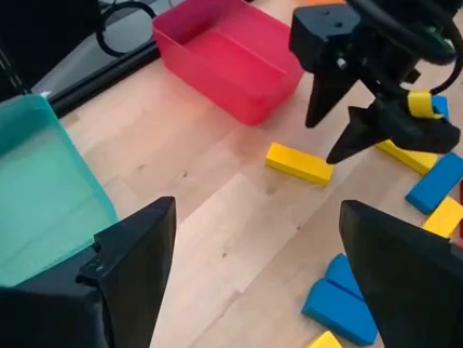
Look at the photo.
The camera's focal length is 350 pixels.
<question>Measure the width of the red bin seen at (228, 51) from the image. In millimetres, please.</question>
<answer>194 mm.</answer>
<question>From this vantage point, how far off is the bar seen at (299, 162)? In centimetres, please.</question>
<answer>39.9 cm.</answer>
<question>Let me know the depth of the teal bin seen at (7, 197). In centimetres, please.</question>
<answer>37.2 cm.</answer>
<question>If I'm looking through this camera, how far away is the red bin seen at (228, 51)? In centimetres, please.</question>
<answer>51.2 cm.</answer>
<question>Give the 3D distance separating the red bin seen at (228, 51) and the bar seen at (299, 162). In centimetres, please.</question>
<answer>21.2 cm.</answer>
